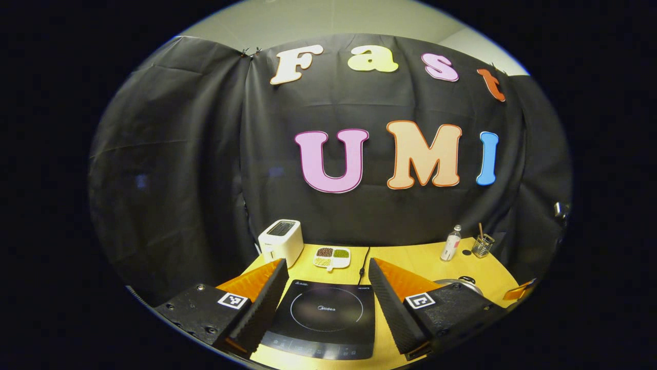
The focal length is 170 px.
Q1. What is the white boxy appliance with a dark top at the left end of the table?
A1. It looks like a toaster.

Q2. Give me the depth of the surface at <384, 240>. [cm] Return JSON.
A2. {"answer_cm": 69.7}

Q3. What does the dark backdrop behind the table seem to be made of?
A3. It seems to be made of fabric.

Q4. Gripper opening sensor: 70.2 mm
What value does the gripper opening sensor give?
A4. 70.2 mm

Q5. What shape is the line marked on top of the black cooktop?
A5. A circle

